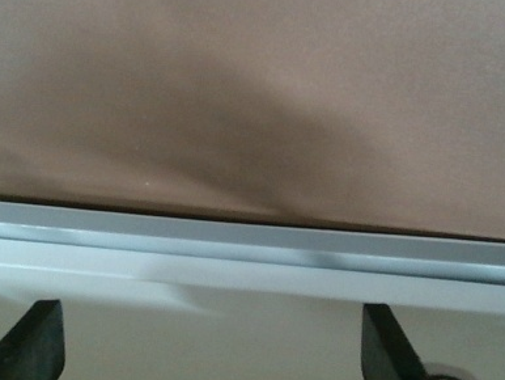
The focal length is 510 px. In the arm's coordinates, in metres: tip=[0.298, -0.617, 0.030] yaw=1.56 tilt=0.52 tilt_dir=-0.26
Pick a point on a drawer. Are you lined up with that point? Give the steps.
Drawer: pixel (216, 244)
Going straight down, the gripper lands at: (220, 294)
Gap right in the image ≈ -0.003 m
Gap up in the image ≈ 0.011 m
Image right, in the arm's axes = (cos(yaw), sin(yaw)) = (cos(1.56), sin(1.56)) = (0.011, 1.000)
Image up, in the arm's axes = (-sin(yaw), cos(yaw)) = (-1.000, 0.011)
Move = gap right × image right + gap up × image up = -0.003 × (0.011, 1.000) + 0.011 × (-1.000, 0.011) = (-0.011, -0.003) m
Goal = tip + move = (0.298, -0.617) + (-0.011, -0.003) = (0.287, -0.620) m
Distance to move = √((-0.011)² + (-0.003)²) = 0.011 m
Lined up (within 0.02 m)? 0.011 < 0.02, so yes
